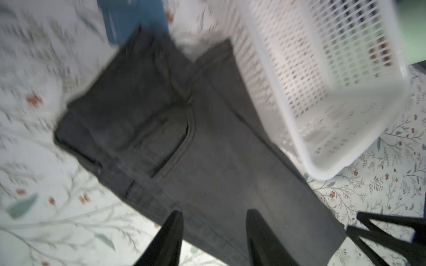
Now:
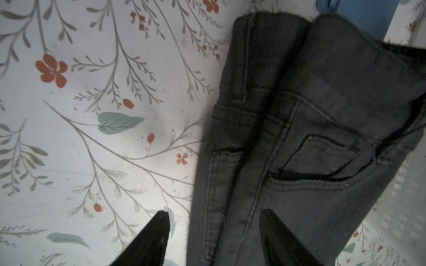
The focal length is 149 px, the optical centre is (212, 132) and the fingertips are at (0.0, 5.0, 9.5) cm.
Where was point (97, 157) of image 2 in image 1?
[23, 235]
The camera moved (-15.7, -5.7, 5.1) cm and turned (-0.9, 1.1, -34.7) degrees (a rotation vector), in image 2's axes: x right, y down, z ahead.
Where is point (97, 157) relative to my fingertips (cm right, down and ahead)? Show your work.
Match in image 1: (23, 235)
Lens distortion: small
Corrected for the turn = (23, 235) rotated by (0.9, -1.1, 34.7) degrees = (-9, 105)
Shift in x = -9 - 97 = -106 px
Pixels from centre = -9 - 212 = -221 px
Depth = (focal length * move right - pixels from centre * move ahead) / shift = (149 * (-15.7) - (-221) * 5.1) / (-106) = (-2339.3 - (-1127.1)) / (-106) = -1212.2 / (-106) = 11.4 cm
Right of the camera = (x - centre x) * depth / focal length = (97 - 212) * 11.4 / 149 = -8.8 cm
Down from the camera = (y - centre y) * depth / focal length = (157 - 132) * 11.4 / 149 = 1.9 cm
From the fingertips = (right, down, depth) - fingertips = (-8.8, 1.9, 11.4) - (0.0, 5.0, 9.5) = (-8.8, -3.1, 1.9) cm
Would closing now pinch that exact spot? no
